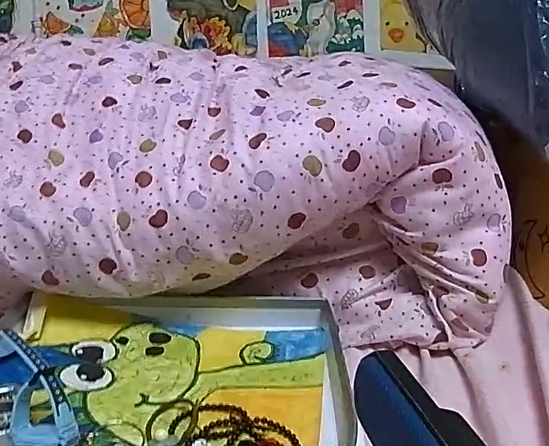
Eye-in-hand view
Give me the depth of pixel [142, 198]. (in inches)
19.7
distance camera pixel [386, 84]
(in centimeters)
54.3
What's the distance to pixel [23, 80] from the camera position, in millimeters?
576
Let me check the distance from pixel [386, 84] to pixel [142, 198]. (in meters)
0.289
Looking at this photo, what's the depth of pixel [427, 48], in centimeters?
131.5
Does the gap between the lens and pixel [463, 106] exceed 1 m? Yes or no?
no
